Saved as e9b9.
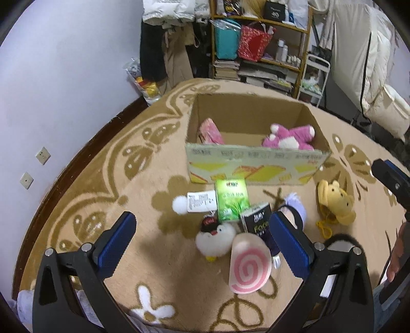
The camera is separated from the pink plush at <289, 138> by 26.9cm.
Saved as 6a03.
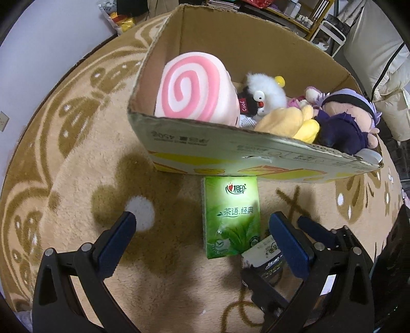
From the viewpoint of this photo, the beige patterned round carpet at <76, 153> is 14.3cm away.
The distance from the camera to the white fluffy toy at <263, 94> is 15.2cm.
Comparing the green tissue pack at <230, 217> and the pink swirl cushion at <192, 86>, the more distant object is the green tissue pack.
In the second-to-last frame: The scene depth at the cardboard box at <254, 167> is 24.0cm.
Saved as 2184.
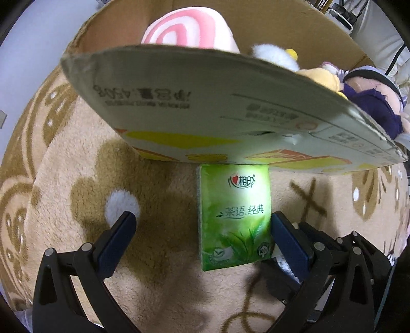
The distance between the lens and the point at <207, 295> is 10.5cm.
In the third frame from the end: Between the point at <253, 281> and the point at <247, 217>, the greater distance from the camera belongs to the point at <247, 217>.
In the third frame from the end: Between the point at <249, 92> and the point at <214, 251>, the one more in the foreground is the point at <214, 251>.
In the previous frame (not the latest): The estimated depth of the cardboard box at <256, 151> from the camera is 7.8cm.
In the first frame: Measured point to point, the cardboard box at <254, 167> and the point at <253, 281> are 16.8cm apart.
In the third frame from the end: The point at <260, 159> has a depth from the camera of 22.3cm.
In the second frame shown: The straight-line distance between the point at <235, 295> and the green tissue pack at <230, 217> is 10.2cm.
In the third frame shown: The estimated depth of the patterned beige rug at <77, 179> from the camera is 11.0cm.
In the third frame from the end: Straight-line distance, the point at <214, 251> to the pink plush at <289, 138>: 24.0cm.
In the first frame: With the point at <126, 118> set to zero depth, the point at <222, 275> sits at -98.3cm.
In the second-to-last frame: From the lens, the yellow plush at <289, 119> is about 8.3cm away.
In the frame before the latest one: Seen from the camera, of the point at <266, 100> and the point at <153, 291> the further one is the point at <266, 100>.
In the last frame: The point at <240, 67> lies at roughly 2.4cm from the camera.
